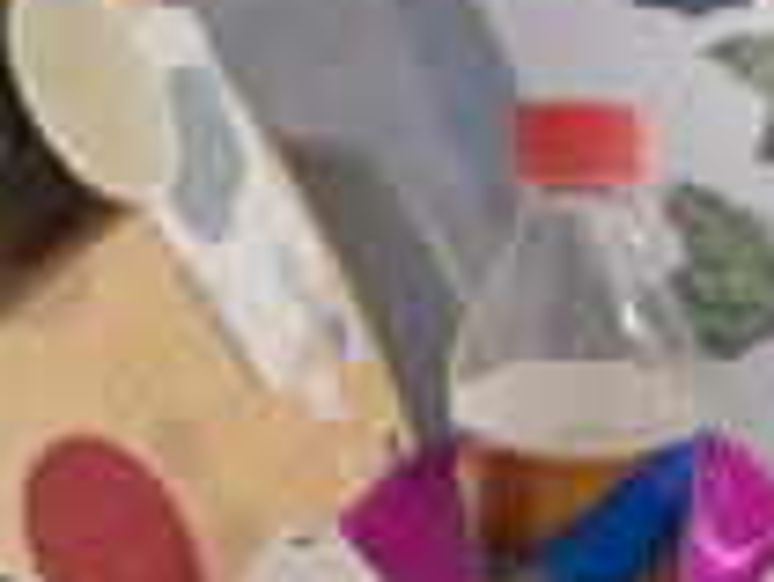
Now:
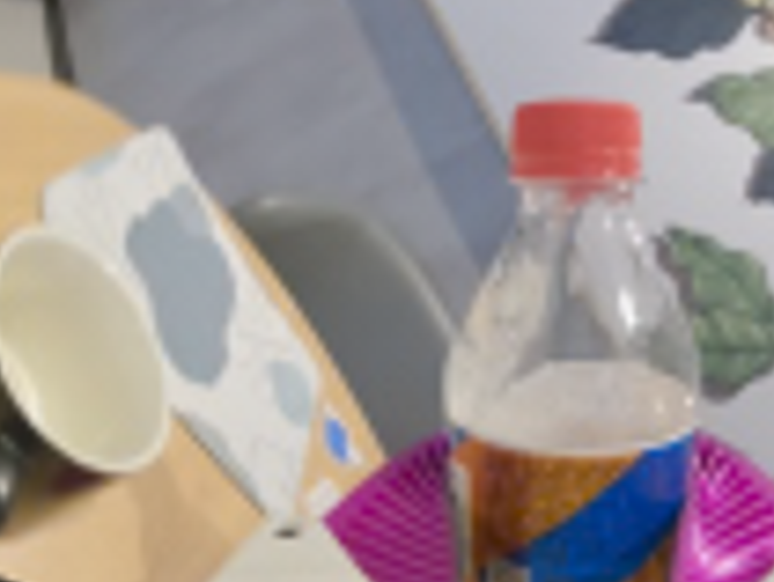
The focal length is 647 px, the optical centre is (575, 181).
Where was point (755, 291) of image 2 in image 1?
[763, 250]
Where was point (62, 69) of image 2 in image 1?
hidden
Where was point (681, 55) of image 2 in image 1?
[698, 12]
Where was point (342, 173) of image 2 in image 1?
[355, 115]
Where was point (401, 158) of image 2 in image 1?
[415, 103]
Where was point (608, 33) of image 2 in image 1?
out of view
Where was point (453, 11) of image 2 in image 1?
out of view
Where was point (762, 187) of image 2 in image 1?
out of view
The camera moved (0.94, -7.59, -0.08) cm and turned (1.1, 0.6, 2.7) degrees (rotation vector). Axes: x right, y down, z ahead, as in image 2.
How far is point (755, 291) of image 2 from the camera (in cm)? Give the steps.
Match in image 1: (763, 250)
Lens distortion: small
Without the rotation = (763, 250) rotated by (-1.1, -0.6, -2.7) degrees = (759, 254)
Disparity in y = 254 - 291 = -37 px
Pixels from centre = 254 - 181 = 73 px
Depth = (focal length × move down - pixels from centre × move ahead) / disparity = (647 × (-7.59) - 73 × (-0.08)) / (-37) = (-4910.73 - (-5.84)) / (-37) = -4904.89 / (-37) = 132.6 cm
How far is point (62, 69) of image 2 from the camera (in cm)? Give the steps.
Match in image 1: hidden, so can't triangulate
Depth ≈ 135.2 cm
